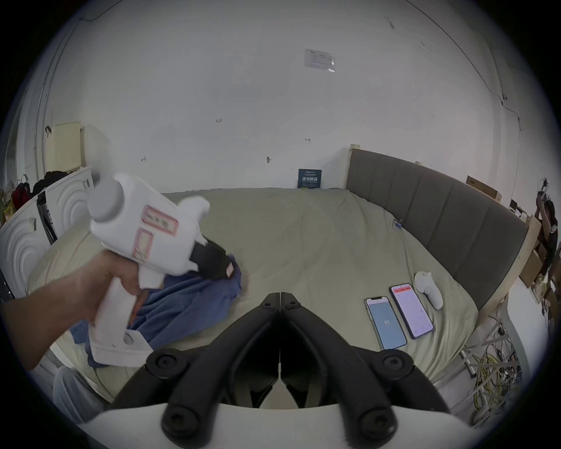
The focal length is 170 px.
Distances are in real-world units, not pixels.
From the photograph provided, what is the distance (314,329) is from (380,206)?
86.5 cm

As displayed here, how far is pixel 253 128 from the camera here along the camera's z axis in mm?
982

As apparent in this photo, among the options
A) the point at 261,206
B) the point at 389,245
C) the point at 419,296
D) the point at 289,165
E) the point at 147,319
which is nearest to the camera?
the point at 147,319

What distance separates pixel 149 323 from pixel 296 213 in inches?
25.70

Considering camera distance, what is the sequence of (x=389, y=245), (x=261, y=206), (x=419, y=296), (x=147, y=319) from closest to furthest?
1. (x=147, y=319)
2. (x=419, y=296)
3. (x=389, y=245)
4. (x=261, y=206)

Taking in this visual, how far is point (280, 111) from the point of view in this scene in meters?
0.948

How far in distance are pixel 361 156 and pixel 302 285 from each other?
92.3 cm

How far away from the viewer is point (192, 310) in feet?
0.912

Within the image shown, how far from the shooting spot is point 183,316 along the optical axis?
26.1 centimetres

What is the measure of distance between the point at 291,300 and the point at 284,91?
4.015 ft

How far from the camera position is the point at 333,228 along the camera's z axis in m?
0.617

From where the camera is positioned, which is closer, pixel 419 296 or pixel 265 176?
pixel 419 296

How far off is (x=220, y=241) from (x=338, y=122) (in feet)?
3.681

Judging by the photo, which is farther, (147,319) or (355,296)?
(355,296)

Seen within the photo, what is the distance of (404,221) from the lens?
0.594 m

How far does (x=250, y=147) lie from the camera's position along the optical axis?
104.1cm

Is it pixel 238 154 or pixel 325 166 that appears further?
pixel 325 166

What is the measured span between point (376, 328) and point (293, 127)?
116.2 cm

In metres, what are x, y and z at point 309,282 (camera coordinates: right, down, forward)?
(0.072, 0.144, 0.397)

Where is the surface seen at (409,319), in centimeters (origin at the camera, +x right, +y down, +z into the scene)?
(30.8, 22.7, 27.3)

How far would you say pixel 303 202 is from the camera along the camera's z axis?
33.41 inches

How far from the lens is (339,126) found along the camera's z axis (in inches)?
40.42

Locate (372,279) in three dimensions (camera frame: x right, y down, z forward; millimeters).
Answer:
(255, 152, 399)
